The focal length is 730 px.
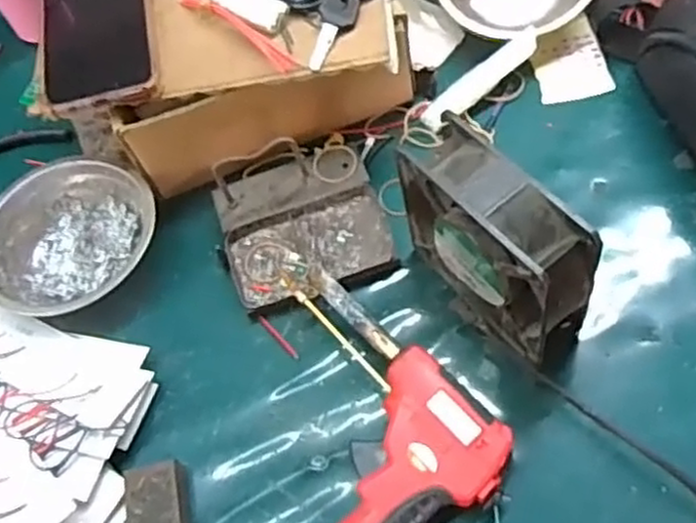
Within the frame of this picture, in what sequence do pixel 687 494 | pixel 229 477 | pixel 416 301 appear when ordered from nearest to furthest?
pixel 687 494
pixel 229 477
pixel 416 301

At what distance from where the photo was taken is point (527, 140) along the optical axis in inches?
21.16

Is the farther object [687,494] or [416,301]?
[416,301]

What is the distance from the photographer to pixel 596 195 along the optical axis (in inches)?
20.05

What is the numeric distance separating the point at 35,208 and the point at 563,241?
0.390m

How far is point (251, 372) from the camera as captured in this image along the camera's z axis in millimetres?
484

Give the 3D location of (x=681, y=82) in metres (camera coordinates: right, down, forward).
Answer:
(0.222, -0.119, 0.486)

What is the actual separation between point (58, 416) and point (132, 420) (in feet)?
0.153

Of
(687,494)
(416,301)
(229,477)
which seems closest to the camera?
(687,494)

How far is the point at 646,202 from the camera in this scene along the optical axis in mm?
501

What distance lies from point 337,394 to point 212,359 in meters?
0.093

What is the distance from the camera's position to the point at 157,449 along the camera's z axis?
1.515 ft

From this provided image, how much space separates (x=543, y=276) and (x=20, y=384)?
0.338 metres

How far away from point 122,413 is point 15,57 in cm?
38.4

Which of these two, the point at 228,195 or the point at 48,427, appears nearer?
the point at 48,427

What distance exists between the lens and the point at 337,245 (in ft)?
1.671

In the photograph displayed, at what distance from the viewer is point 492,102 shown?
1.828 ft

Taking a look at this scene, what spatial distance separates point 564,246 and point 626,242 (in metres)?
0.136

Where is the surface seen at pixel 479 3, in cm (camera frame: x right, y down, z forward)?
(10.7, -21.1, 59.9)

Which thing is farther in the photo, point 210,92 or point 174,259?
point 174,259

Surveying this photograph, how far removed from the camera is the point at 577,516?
1.348ft

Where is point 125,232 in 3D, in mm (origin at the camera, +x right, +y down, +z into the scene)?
(-164, -21, 537)

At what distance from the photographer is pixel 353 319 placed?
0.460 meters
